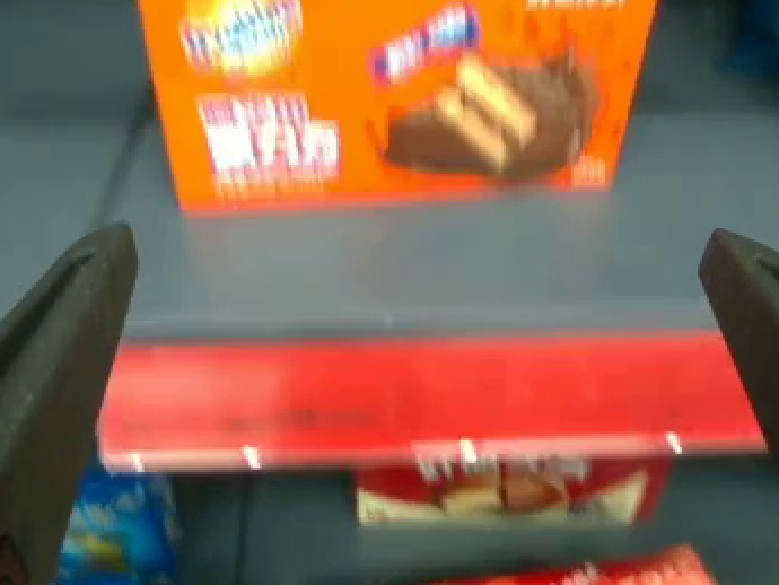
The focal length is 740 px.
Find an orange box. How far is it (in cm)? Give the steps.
Pixel: (398, 37)
Edges: (151, 57), (647, 40)
Span in pixels = √((647 - 151)² + (57 - 40)²) = 496 px
Physical span ≈ 21.4 cm
Depth = focal length · physical span / span in pixels = 740 · 21.4 / 496 = 31.9 cm
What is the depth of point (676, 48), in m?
0.438
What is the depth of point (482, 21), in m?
0.311
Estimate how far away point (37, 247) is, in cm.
29.2
